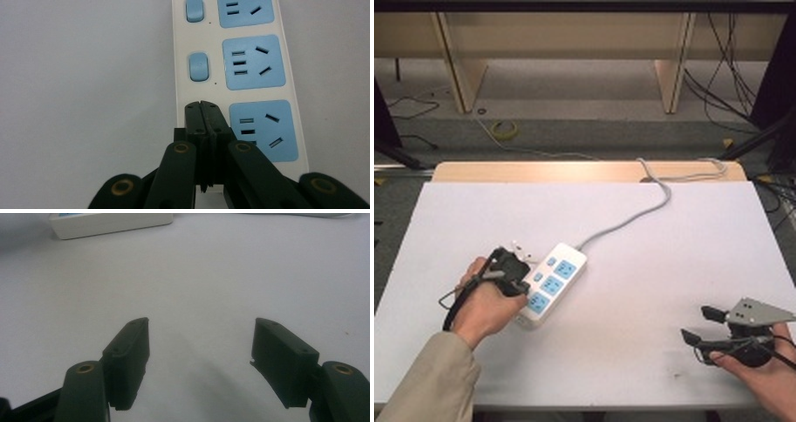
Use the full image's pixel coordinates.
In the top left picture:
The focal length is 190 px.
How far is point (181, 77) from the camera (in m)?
0.12
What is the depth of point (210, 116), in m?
0.09
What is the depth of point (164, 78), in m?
0.15
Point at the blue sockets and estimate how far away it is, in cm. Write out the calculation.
Location: (253, 62)
Edges: (225, 65), (281, 59)
Span in the image = √((281 - 225)² + (65 - 59)²) = 56 px
Physical span ≈ 3.4 cm
Depth = focal length × physical span / span in the image = 190 × 3.4 / 56 = 11.5 cm
